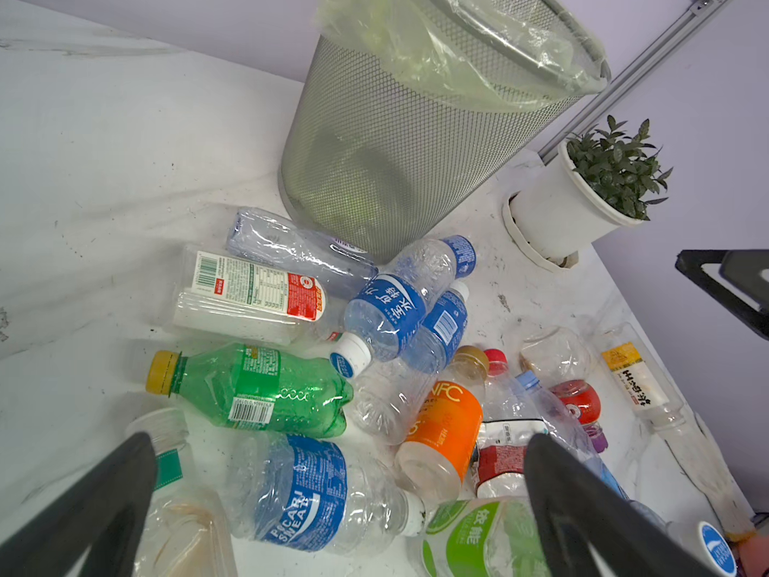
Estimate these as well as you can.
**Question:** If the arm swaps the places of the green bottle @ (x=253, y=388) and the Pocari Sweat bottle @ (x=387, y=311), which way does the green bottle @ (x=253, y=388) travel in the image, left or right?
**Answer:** right

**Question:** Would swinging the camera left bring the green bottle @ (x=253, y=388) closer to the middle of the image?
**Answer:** yes

